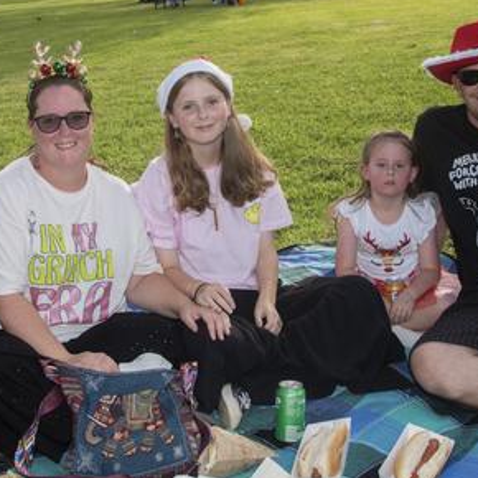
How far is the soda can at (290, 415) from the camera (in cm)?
333.0
